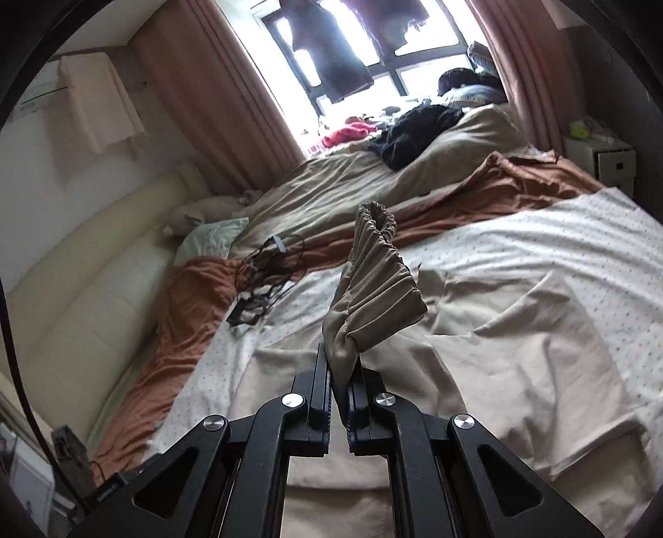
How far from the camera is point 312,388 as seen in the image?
8.5 cm

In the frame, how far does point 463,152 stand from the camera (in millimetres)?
674

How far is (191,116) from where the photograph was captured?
112.3 cm

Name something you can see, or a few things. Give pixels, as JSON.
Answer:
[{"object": "beige duvet", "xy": [373, 178]}, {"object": "white nightstand", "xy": [601, 162]}]

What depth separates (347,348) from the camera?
0.097 meters

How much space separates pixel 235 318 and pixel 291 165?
97.9 centimetres

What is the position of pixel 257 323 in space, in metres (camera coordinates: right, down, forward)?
(-0.194, 0.095, 0.628)

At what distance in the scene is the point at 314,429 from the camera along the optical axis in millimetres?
69

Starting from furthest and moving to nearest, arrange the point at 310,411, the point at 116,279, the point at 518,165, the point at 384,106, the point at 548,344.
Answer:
the point at 384,106, the point at 116,279, the point at 518,165, the point at 548,344, the point at 310,411

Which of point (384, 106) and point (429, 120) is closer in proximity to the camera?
point (429, 120)

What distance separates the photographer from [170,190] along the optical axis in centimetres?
123.1

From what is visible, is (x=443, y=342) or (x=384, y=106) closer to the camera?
(x=443, y=342)

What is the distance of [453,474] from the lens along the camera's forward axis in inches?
1.91

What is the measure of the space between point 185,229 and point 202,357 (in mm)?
757

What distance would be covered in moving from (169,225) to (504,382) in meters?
1.389

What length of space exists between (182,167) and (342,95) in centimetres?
113.1

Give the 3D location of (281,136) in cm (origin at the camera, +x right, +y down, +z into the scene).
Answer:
(-28.9, -81.1, 119.9)

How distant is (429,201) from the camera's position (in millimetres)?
644
